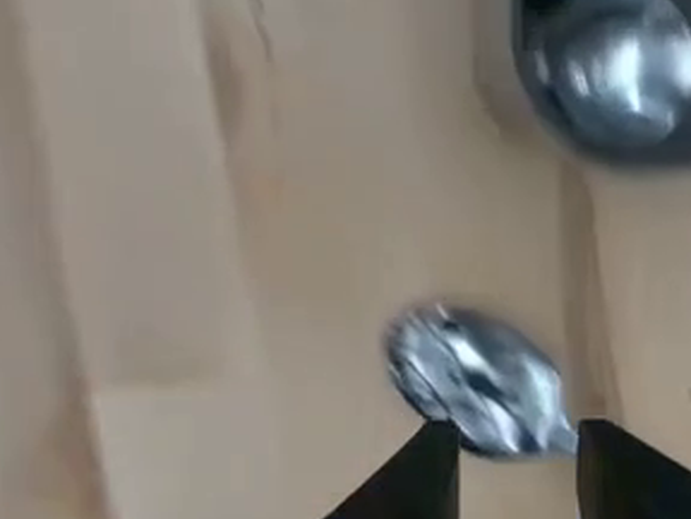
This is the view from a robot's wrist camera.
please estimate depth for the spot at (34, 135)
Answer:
204 millimeters
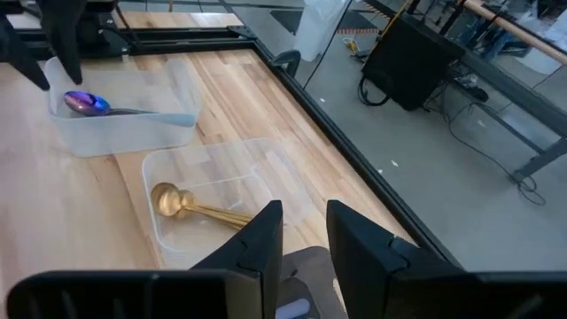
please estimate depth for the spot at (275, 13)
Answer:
3080 millimeters
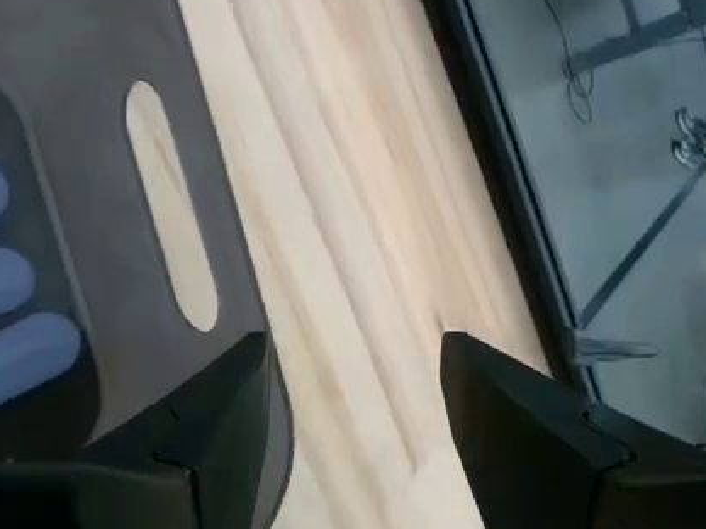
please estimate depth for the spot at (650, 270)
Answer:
2859 millimeters
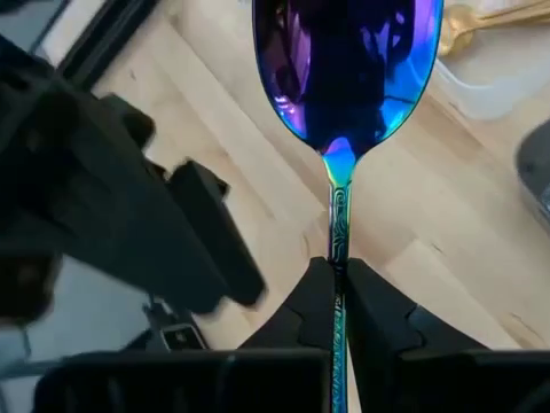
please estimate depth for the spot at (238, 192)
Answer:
423 millimeters
